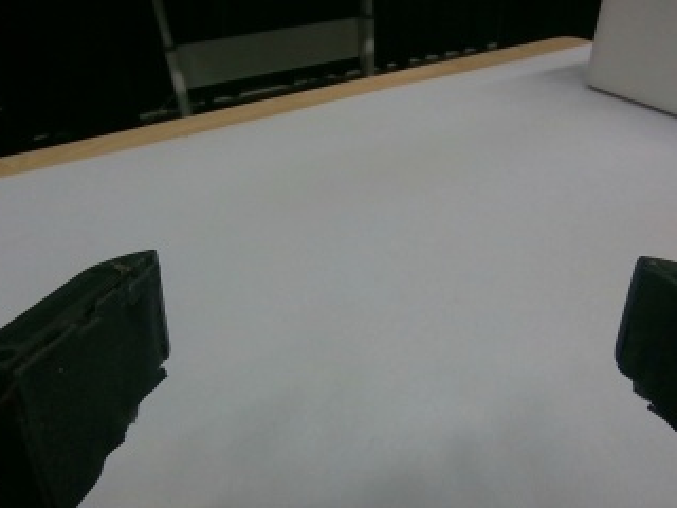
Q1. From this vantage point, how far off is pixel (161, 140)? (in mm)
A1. 448

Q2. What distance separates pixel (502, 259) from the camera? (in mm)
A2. 257

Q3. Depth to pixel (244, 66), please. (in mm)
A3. 1704

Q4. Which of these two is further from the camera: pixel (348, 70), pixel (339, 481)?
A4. pixel (348, 70)

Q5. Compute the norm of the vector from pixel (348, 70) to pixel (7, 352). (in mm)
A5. 2312

